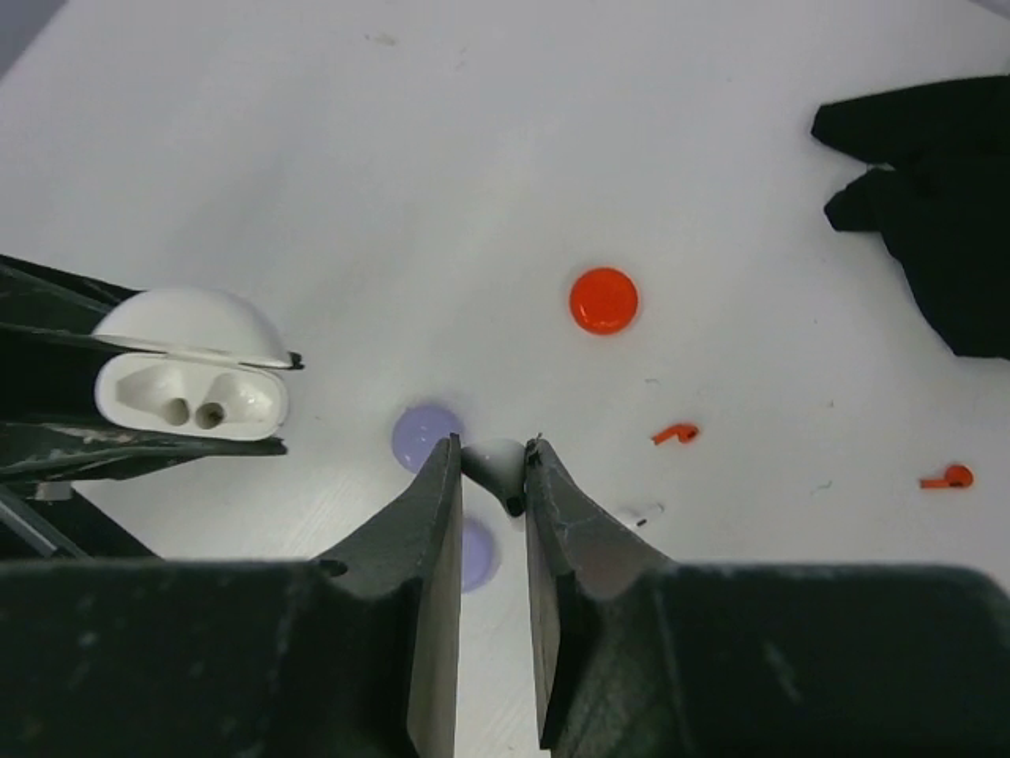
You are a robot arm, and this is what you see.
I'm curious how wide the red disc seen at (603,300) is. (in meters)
About 0.048 meters.
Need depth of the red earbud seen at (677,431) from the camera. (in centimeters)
About 43.0 centimeters.
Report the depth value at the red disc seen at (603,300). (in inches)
About 17.3 inches.
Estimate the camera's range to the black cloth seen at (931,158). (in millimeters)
About 415 millimeters.
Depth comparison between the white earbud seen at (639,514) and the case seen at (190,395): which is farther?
The white earbud.
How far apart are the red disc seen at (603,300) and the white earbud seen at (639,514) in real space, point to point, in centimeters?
About 15.2 centimeters.
